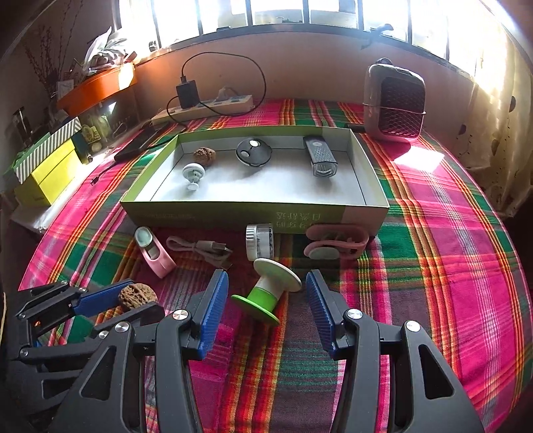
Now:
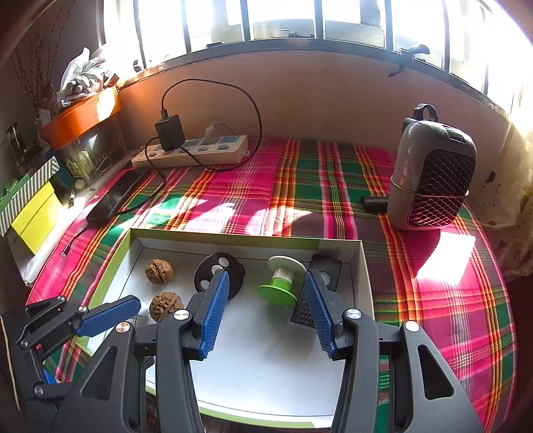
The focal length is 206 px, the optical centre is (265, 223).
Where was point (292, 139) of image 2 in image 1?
[287, 99]
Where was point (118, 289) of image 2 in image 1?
[159, 180]
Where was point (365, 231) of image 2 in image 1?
hidden
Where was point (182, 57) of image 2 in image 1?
[195, 38]
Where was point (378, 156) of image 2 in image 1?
[358, 108]
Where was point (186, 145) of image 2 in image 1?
[202, 103]
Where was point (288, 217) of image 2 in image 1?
hidden
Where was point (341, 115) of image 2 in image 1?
[325, 79]
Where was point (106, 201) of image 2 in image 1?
[132, 144]
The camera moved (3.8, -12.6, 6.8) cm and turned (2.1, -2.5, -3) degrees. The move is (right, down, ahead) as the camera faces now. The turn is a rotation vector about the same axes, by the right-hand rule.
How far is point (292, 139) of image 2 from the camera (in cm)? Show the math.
In image 1: (287, 99)
Lens distortion: too large to triangulate
Estimated depth ≈ 40.5 cm
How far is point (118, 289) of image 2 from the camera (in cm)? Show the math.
In image 1: (159, 180)
Lens distortion: too large to triangulate
Estimated depth ≈ 17.0 cm
